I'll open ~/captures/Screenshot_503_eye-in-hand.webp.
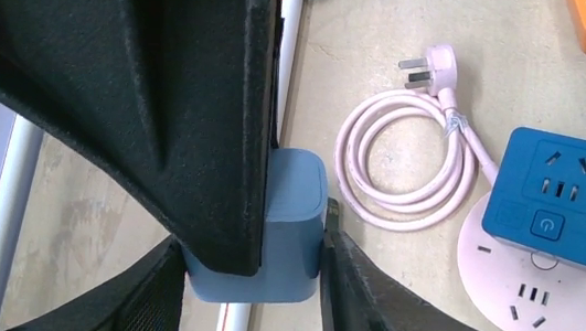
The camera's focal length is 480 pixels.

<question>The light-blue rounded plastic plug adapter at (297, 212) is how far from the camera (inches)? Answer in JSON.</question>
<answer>{"value_in": 4.6}</answer>
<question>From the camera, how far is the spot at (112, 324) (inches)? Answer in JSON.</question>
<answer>{"value_in": 3.1}</answer>
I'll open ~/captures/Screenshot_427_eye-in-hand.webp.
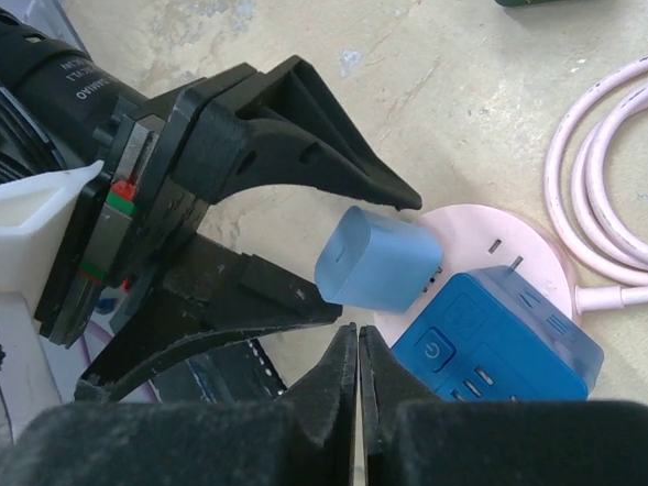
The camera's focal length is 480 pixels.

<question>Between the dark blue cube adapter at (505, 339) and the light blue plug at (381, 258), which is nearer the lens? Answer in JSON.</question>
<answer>{"value": "dark blue cube adapter"}</answer>
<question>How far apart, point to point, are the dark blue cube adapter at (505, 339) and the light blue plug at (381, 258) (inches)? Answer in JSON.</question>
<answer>{"value_in": 2.5}</answer>
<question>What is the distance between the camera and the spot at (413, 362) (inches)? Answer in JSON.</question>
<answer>{"value_in": 6.9}</answer>
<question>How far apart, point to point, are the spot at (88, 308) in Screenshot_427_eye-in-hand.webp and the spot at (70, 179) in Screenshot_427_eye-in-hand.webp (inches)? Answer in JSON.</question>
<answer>{"value_in": 1.7}</answer>
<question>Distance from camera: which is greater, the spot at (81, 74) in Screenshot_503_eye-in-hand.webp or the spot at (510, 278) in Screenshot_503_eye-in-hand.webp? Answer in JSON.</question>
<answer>{"value": "spot at (510, 278) in Screenshot_503_eye-in-hand.webp"}</answer>
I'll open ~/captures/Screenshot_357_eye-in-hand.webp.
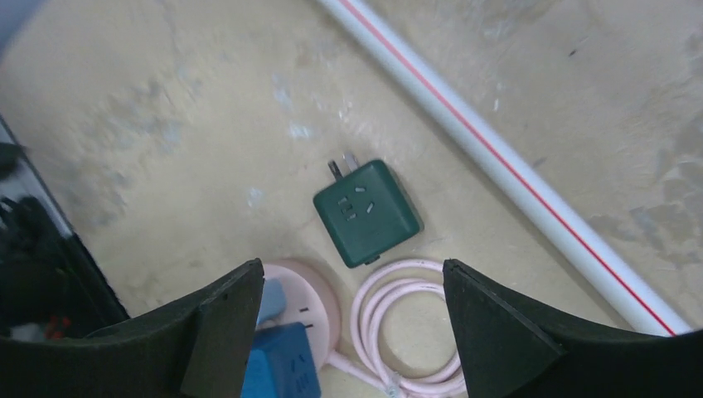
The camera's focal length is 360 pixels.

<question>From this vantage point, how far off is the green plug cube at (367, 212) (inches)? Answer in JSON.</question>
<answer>{"value_in": 9.3}</answer>
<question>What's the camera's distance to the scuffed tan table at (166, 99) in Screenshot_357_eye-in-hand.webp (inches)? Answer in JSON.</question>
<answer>{"value_in": 13.7}</answer>
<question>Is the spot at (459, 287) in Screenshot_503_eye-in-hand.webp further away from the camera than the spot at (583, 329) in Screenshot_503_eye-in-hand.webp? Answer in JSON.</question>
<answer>{"value": true}</answer>
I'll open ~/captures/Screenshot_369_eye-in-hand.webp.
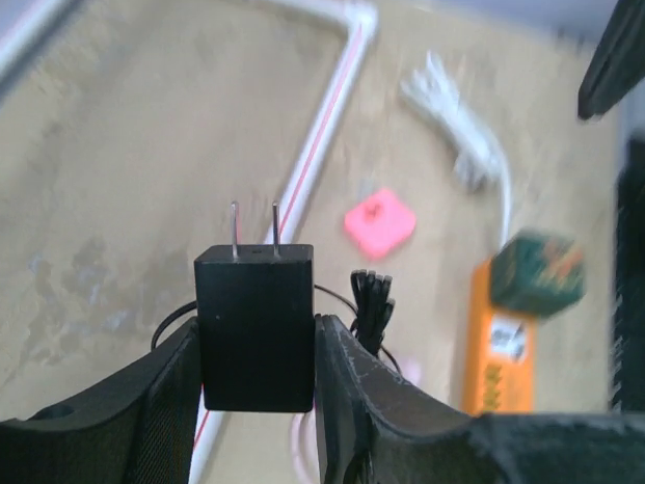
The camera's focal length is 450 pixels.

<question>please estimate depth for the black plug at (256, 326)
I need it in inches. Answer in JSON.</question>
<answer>{"value_in": 4.9}</answer>
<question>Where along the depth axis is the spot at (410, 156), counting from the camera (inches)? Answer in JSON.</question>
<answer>{"value_in": 21.2}</answer>
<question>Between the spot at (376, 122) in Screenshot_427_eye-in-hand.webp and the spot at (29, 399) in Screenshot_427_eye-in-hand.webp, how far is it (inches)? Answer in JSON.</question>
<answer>{"value_in": 9.4}</answer>
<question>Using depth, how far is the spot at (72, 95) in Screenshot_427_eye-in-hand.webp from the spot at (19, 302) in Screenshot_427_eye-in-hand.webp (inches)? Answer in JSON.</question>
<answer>{"value_in": 2.8}</answer>
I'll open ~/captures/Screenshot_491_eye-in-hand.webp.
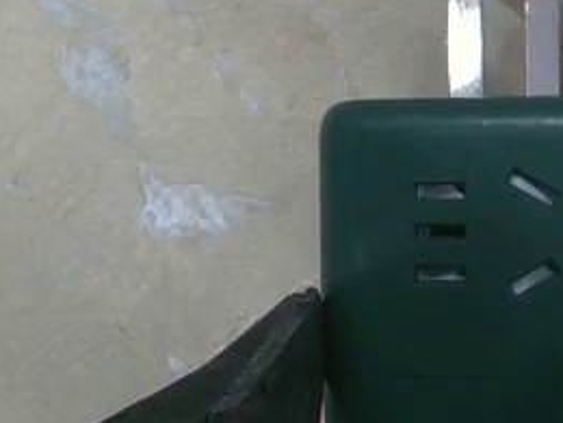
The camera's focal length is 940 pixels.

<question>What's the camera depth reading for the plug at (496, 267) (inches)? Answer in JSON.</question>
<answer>{"value_in": 5.6}</answer>
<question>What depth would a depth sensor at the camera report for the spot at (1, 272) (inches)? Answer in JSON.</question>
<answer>{"value_in": 9.3}</answer>
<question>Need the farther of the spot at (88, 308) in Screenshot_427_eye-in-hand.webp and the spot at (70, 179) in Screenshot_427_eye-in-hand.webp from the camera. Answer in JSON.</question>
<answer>{"value": "spot at (88, 308) in Screenshot_427_eye-in-hand.webp"}</answer>
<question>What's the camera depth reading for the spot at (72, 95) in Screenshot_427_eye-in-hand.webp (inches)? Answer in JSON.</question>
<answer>{"value_in": 5.9}</answer>
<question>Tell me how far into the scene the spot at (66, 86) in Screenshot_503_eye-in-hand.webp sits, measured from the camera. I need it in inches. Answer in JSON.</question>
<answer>{"value_in": 3.6}</answer>
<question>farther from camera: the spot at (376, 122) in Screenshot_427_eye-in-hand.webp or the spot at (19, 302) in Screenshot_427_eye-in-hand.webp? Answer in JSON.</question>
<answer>{"value": "spot at (376, 122) in Screenshot_427_eye-in-hand.webp"}</answer>
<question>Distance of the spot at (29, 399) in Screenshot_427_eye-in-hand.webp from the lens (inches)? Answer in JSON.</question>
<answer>{"value_in": 3.5}</answer>
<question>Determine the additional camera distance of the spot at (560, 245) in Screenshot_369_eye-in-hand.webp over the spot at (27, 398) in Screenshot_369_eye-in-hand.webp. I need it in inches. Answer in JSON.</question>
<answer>{"value_in": 2.1}</answer>
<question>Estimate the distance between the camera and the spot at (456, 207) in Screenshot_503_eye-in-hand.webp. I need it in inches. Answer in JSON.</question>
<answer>{"value_in": 13.2}</answer>
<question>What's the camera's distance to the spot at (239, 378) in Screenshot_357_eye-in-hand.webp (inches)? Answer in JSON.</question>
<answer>{"value_in": 4.6}</answer>
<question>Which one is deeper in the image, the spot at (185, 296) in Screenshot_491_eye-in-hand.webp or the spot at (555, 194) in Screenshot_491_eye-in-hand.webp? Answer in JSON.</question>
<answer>{"value": "spot at (185, 296) in Screenshot_491_eye-in-hand.webp"}</answer>
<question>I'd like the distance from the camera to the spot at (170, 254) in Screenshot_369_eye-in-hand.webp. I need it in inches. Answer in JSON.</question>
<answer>{"value_in": 16.8}</answer>
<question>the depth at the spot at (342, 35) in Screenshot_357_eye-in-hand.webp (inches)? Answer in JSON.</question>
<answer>{"value_in": 12.0}</answer>
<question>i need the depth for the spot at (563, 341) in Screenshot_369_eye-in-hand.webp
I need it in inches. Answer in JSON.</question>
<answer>{"value_in": 18.6}</answer>
